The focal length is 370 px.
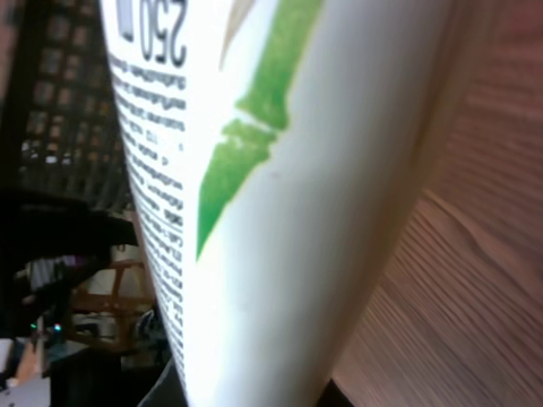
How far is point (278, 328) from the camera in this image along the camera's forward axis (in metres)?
0.065

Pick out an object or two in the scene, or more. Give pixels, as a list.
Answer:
- tube [270, 192]
- dark basket mesh [57, 103]

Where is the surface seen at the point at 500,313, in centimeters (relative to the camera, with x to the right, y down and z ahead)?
(13.8, 6.7, 23.2)

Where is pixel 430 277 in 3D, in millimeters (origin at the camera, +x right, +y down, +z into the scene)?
(112, 52, 268)

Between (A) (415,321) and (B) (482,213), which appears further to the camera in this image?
(A) (415,321)

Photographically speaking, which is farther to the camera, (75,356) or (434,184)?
(75,356)

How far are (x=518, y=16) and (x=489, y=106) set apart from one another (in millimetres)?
61

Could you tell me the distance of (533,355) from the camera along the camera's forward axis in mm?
216

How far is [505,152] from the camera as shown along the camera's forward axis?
24.5cm

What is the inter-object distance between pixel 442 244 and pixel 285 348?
23.1 cm

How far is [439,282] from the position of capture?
262mm

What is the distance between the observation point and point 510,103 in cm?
24.8

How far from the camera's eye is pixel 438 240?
0.879 feet

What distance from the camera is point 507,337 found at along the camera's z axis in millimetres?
227

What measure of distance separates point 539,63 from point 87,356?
1.646ft

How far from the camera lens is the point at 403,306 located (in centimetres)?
27.9

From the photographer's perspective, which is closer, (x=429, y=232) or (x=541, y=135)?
(x=541, y=135)

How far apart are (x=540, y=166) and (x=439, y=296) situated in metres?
0.102
